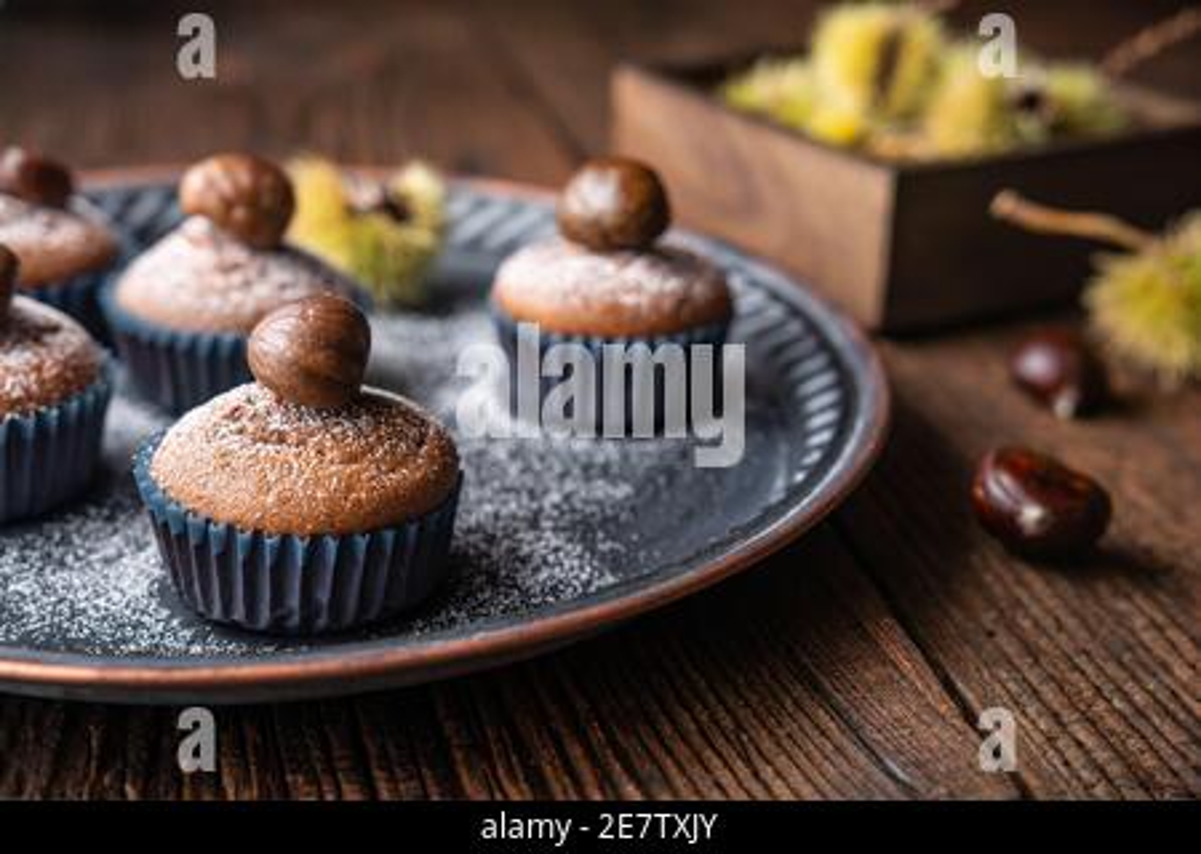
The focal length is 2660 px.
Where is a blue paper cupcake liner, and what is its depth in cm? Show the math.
Location: (294, 567)
Opposite edges: (158, 548), (439, 580)
Apparent size = √((439 - 158)² + (580 - 548)²) = 283 px
Actual size ≈ 6.1 cm
Distance = focal length · actual size / apparent size = 2660 · 6.1 / 283 = 57.3 cm
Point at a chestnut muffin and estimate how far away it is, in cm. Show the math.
Location: (302, 487)
Opposite edges: (260, 631), (356, 308)
Apparent size = √((356 - 260)² + (631 - 308)²) = 337 px
Actual size ≈ 7.2 cm
Distance = focal length · actual size / apparent size = 2660 · 7.2 / 337 = 56.8 cm
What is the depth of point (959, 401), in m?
0.743
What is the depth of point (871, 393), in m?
0.667
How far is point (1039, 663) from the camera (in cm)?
58.6
